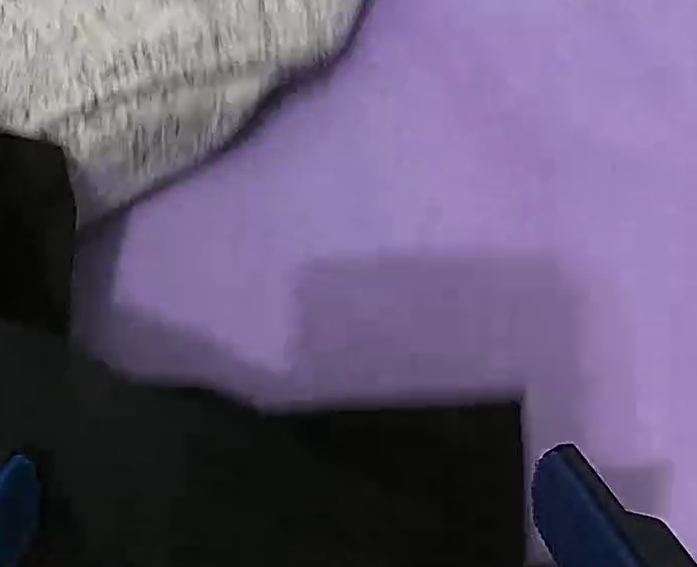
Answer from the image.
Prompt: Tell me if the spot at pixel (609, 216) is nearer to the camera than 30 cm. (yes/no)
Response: Yes.

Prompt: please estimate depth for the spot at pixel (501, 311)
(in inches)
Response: 8.0 in.

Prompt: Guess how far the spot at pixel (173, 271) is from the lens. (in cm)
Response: 20.3 cm.

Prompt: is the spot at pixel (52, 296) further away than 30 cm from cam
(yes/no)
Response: No.

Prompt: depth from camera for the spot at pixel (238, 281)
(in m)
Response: 0.203 m.

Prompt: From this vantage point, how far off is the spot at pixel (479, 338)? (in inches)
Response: 7.8 in.

